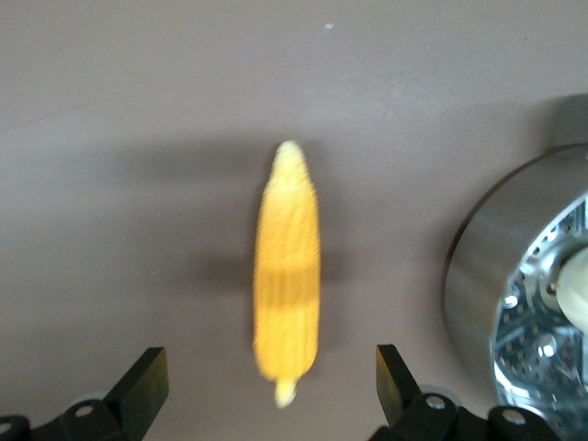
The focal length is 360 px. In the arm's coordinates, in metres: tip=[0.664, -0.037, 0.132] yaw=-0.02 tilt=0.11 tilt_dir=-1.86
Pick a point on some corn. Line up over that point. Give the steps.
Corn: at (287, 277)
Going straight down, the gripper lands at: (282, 281)
Gap right in the image ≈ 0.003 m
Gap up in the image ≈ 0.002 m
Image right, in the arm's axes = (cos(yaw), sin(yaw)) = (cos(-0.02), sin(-0.02)) = (1.000, -0.020)
Image up, in the arm's axes = (-sin(yaw), cos(yaw)) = (0.020, 1.000)
Move = gap right × image right + gap up × image up = 0.003 × (1.000, -0.020) + 0.002 × (0.020, 1.000) = (0.003, 0.002) m
New position = tip + move = (0.664, -0.037) + (0.003, 0.002) = (0.667, -0.035) m
Distance to move = √(0.003² + 0.002²) = 0.004 m
Lined up before the move (within 0.02 m)? 0.004 < 0.02, so yes
